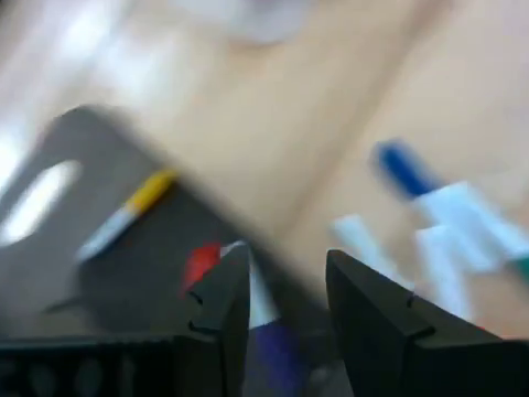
Based on this wrist cam shot, is the grey tray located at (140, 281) left of where the TCP is now?
Yes
Estimate the distance from the camera to the grey tray. (Unit: mm) Roughly is fine.
246 millimetres
Estimate the distance between the fingertips and the yellow marker located at (129, 210). (Unit: mm) Roughly is fine.
177 millimetres
Is the closest approach of the TCP's axis to the purple-and-white marker located at (267, 330) within 50 millimetres?
No
Need the vertical delta between the gripper's pointing axis and the grey tray in tool coordinates. (Unit: mm) Roughly is fine.
Down: 80 millimetres
